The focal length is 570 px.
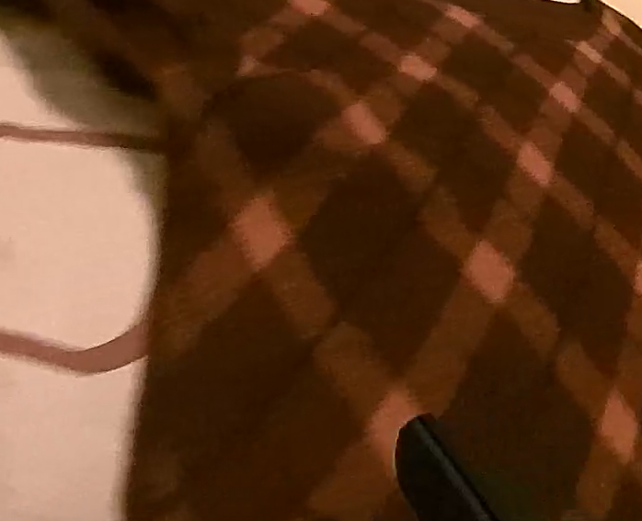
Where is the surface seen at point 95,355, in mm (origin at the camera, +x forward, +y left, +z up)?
(151, 64, -28)

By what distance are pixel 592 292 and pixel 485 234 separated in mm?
49

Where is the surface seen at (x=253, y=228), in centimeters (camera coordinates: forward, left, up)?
(17.9, 2.1, 1.0)

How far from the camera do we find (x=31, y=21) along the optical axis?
239 millimetres

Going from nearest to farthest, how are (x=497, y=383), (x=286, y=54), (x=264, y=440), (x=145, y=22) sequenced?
(x=264, y=440)
(x=497, y=383)
(x=145, y=22)
(x=286, y=54)

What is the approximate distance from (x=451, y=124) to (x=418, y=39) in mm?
69

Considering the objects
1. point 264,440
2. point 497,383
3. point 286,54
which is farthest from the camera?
point 286,54

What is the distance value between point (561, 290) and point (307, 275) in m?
0.096

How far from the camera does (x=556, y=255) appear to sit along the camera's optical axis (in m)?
0.203

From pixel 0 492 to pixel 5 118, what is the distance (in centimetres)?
15.0

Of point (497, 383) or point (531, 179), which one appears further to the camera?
point (531, 179)

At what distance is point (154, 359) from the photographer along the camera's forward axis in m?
0.150

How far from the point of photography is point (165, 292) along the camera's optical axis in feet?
0.534

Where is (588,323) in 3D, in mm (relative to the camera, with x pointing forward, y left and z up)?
(188, -99, -22)

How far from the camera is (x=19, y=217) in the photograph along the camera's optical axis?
0.173m

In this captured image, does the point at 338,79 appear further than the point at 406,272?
Yes

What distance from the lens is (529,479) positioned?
0.150 meters

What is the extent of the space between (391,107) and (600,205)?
10.3 cm

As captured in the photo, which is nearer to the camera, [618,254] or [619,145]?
[618,254]

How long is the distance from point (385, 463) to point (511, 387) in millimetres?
49

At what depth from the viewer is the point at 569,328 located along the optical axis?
0.184 metres

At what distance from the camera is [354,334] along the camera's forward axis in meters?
0.165

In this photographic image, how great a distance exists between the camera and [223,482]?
0.437 ft
